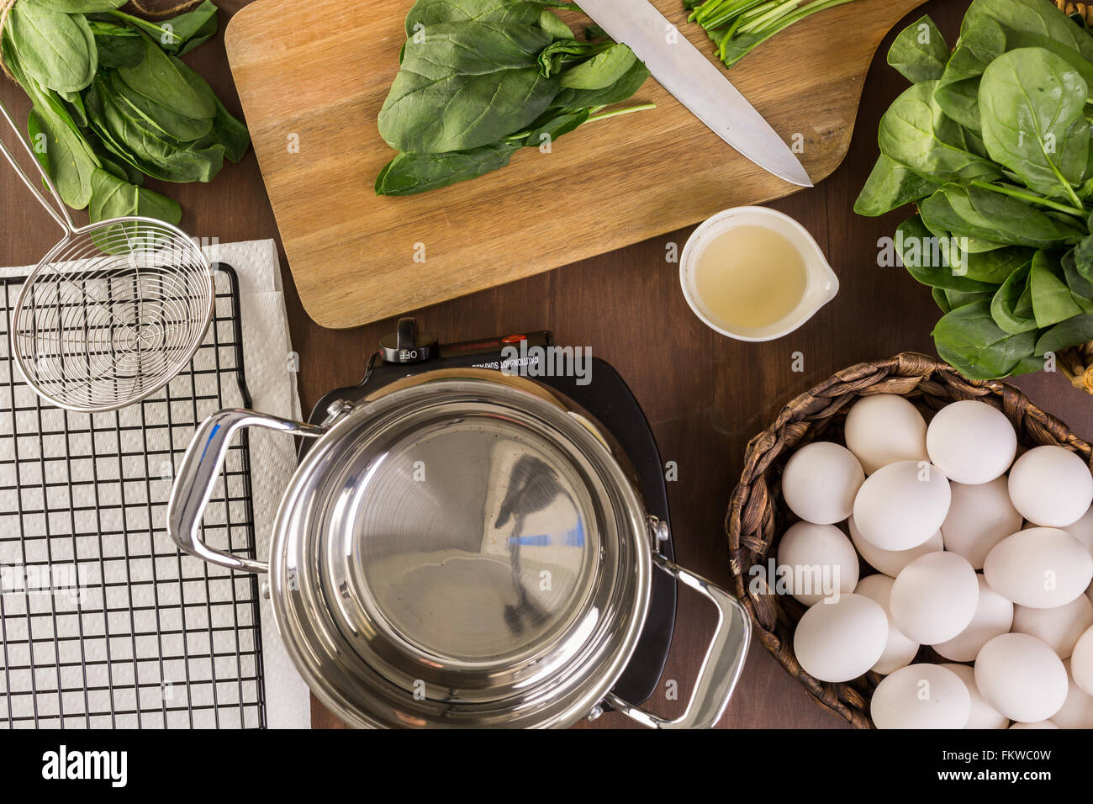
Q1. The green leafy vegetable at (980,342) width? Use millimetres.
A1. My estimate is 52 mm.

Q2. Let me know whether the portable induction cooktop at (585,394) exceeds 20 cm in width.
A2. Yes

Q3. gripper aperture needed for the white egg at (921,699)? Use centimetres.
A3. About 3.5 cm across.

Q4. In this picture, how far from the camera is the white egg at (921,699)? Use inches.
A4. I'd say 21.1 in.

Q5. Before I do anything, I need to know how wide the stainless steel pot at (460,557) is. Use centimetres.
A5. Somewhere near 21.8 cm.

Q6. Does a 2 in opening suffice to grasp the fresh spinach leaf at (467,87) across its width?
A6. No

